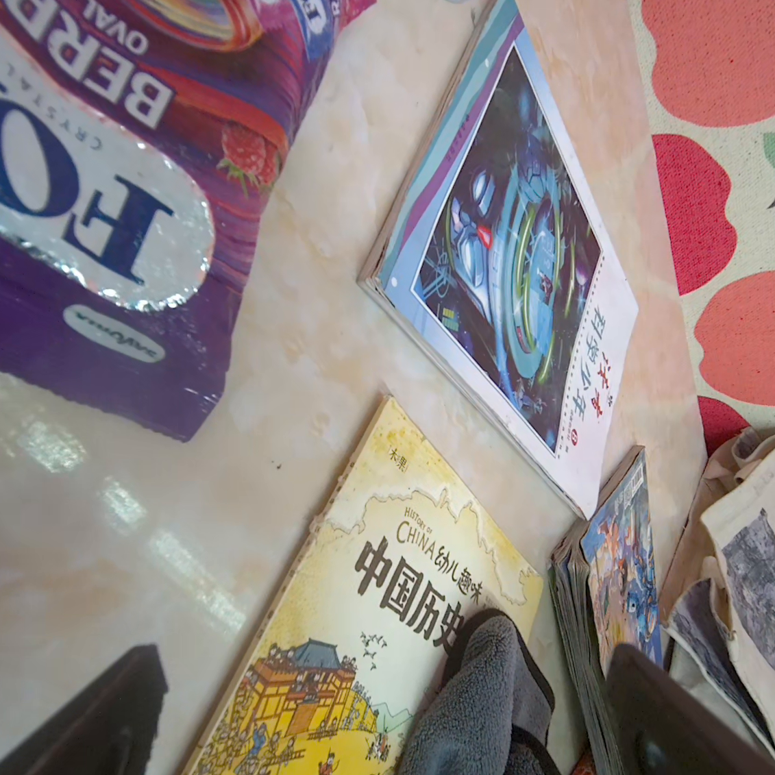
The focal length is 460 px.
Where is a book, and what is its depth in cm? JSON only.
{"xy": [495, 275], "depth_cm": 25.1}
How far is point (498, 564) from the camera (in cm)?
26.9
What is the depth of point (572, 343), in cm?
32.0
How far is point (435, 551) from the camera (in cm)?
22.7
